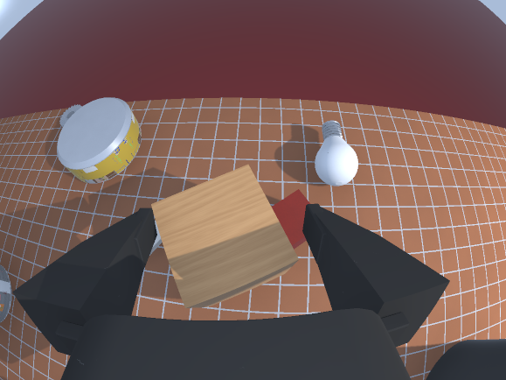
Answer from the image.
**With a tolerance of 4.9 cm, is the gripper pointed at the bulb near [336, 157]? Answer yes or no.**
no

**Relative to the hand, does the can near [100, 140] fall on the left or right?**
To reach the can near [100, 140], the hand has to go left.

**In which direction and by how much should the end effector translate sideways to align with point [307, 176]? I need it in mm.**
Relative to the jaws, the side-to-side position of point [307, 176] is 65 mm right.

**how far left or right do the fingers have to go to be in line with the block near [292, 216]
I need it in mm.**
Compared with the fingertips, the block near [292, 216] sits off to the side by 41 mm right.

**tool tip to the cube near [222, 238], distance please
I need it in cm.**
The distance from the fingertips to the cube near [222, 238] is 1.3 cm.

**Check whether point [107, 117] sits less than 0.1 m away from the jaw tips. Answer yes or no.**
no

